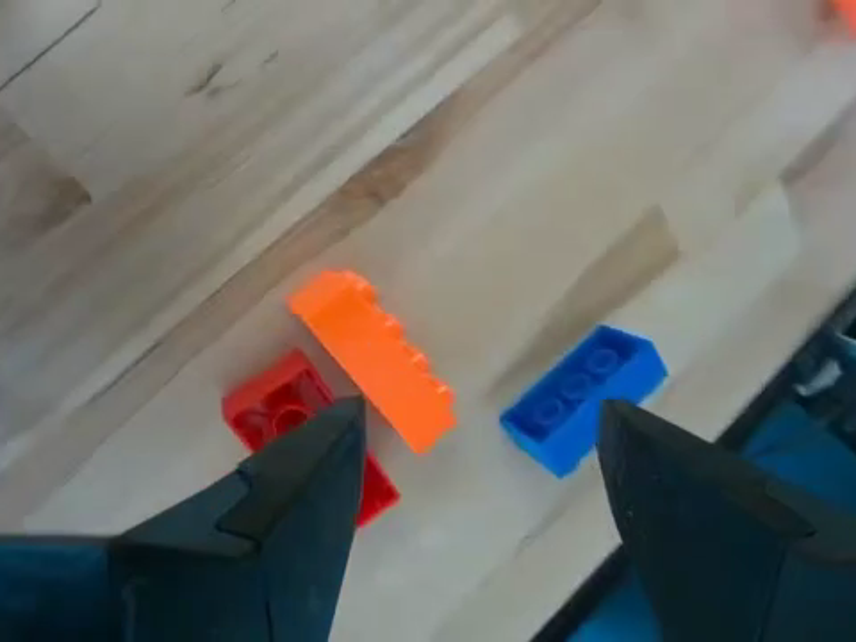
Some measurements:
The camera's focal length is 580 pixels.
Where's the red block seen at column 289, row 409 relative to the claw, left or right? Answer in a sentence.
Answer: The lateral correction needed for the red block seen at column 289, row 409 is to the left.
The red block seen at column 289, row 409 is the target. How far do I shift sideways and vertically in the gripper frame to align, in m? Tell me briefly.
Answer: Move the gripper 0.060 m left and 0.035 m down.
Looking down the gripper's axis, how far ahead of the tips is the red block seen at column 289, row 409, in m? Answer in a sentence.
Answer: To be level with the red block seen at column 289, row 409, the gripper must still advance 0.073 m.
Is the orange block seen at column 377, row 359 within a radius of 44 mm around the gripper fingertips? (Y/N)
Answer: N
